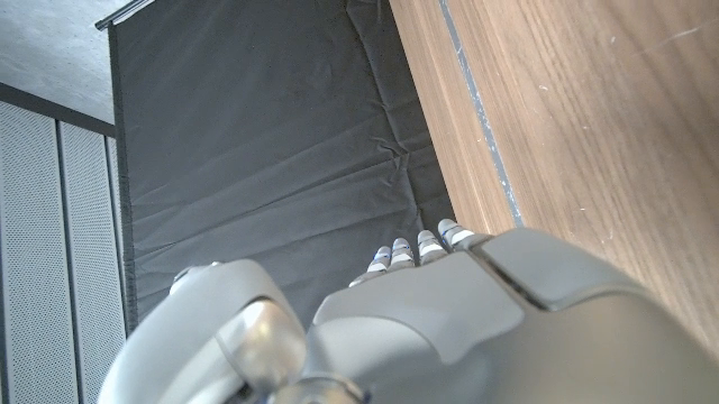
Where along the depth axis is the surface at x=485, y=90, counting from the camera?
Answer:
25.4 centimetres
Where along the depth axis is the surface at x=428, y=141, counting from the camera?
Answer:
54.5 centimetres
Where along the depth axis is the surface at x=308, y=16, counting from the camera?
Answer:
65.0 centimetres
Where along the depth axis is the surface at x=79, y=135, counting from the camera?
Answer:
113.8 centimetres
Where along the depth axis is the surface at x=283, y=250, counting from the camera?
Answer:
57.7 centimetres
Where along the depth axis is the surface at x=200, y=156, counting from the camera?
Answer:
65.5 centimetres
